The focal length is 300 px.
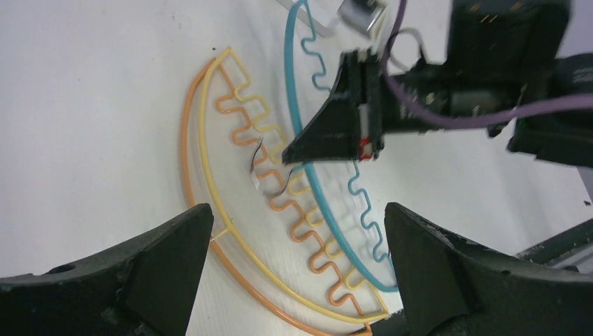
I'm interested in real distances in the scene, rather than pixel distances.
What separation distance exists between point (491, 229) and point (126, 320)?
579 mm

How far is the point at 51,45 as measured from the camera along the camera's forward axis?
1.108ft

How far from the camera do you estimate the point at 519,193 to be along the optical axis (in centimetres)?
56.8

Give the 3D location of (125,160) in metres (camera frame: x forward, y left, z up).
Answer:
(0.335, 0.196, 0.009)

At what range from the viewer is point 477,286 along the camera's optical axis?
0.070 metres

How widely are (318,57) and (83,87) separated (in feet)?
1.031

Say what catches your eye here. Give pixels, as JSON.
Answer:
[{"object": "orange hanger", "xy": [184, 140]}, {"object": "yellow hanger", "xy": [203, 140]}]

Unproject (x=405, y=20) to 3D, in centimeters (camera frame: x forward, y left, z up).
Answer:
(57.4, -19.9, 28.3)

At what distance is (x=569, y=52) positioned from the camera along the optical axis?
26.75 inches

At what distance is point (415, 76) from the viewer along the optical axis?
255 mm

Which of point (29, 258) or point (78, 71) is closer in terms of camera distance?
point (29, 258)

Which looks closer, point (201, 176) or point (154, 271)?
point (154, 271)

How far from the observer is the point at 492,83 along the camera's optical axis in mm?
227

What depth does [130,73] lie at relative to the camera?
1.186 ft

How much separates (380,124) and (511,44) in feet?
0.340

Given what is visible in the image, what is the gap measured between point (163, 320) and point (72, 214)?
281mm

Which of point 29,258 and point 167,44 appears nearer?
point 29,258

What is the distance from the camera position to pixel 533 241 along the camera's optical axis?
54.9 cm
